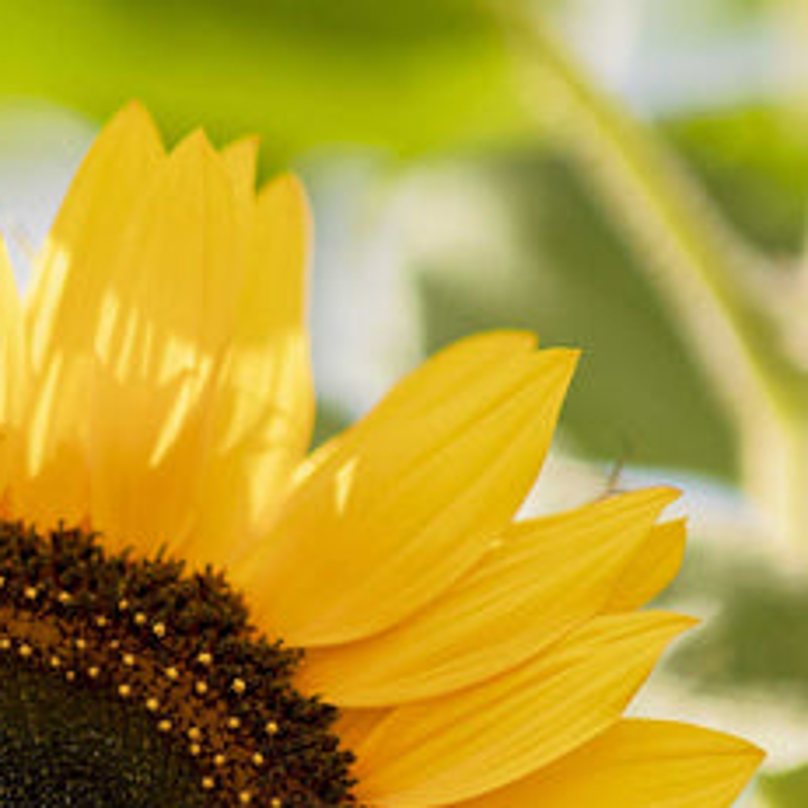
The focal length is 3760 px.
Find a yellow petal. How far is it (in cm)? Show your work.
Pixel: (145, 351)
Edges: (99, 533), (201, 138)
Apparent span = sqrt((201 - 99)^2 + (533 - 138)^2) = 408 px
True span ≈ 4.0 cm
Distance from the camera = focal length * true span / apparent span = 3760 * 4.0 / 408 = 36.9 cm
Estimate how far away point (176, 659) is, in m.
0.391
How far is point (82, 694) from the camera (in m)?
0.395
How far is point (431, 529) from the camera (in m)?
0.370
